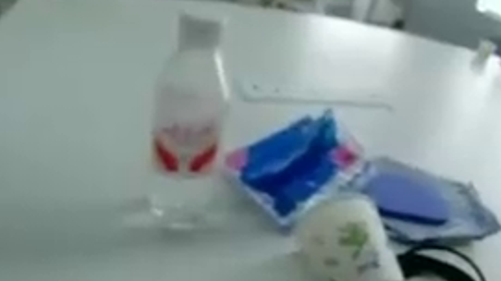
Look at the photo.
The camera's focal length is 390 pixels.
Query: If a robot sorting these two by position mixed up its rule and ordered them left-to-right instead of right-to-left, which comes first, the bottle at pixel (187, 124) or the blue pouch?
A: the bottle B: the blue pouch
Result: A
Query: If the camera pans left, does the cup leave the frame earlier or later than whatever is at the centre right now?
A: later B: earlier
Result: B
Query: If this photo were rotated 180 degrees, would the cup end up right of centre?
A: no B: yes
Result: A
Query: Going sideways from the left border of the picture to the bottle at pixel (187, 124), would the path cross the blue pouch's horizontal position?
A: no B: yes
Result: A
